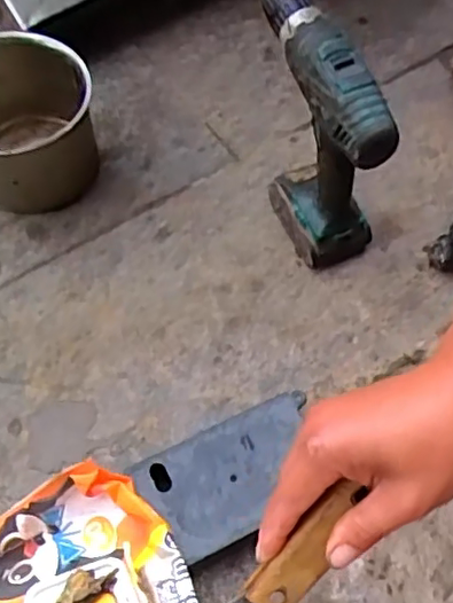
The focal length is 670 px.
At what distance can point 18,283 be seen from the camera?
72.9 cm

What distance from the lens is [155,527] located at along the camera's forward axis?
40.2cm

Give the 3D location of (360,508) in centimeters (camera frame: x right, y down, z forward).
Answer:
(6.3, 9.7, 30.4)

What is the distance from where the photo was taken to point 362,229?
0.710m

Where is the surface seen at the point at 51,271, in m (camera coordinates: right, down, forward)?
(-0.182, -0.029, 0.731)

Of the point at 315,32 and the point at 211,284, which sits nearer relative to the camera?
the point at 315,32

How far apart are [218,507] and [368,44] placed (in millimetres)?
644

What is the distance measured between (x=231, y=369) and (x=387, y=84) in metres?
0.453

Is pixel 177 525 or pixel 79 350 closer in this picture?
pixel 177 525

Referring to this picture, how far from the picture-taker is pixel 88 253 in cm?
74.2

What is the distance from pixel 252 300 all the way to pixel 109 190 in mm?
217

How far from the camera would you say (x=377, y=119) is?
1.828 feet

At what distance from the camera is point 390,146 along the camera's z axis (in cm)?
56.3

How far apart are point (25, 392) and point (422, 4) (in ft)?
2.392

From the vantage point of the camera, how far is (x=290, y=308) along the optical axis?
698 mm

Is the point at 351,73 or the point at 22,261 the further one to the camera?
the point at 22,261

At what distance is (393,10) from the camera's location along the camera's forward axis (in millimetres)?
941

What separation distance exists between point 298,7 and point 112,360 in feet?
1.197

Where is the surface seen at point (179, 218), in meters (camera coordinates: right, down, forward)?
(-0.051, -0.090, 0.769)

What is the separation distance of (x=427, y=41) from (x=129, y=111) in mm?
396

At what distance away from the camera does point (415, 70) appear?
2.922 feet

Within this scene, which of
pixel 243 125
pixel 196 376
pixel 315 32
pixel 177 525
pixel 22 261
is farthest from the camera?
pixel 243 125

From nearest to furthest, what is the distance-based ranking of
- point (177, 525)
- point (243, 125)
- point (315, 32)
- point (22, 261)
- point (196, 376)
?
point (177, 525)
point (315, 32)
point (196, 376)
point (22, 261)
point (243, 125)
